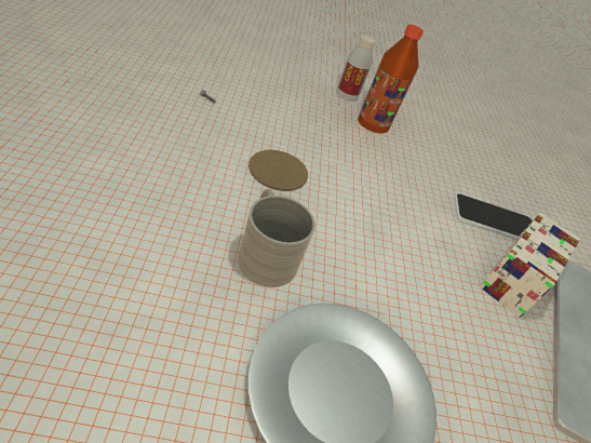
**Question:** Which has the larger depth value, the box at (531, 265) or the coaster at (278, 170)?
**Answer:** the coaster

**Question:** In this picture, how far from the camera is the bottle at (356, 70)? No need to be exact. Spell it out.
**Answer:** ninety centimetres

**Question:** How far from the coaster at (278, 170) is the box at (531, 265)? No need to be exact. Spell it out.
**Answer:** thirty-eight centimetres

